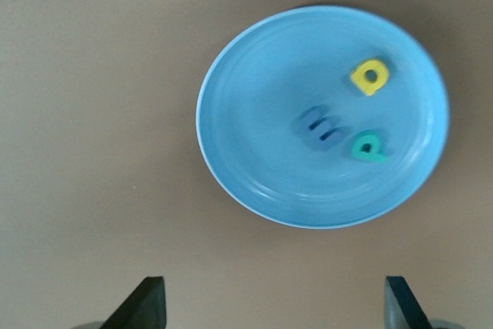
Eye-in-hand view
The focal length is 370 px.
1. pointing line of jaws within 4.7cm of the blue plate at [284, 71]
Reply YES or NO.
NO
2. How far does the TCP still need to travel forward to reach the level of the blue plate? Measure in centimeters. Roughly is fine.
13
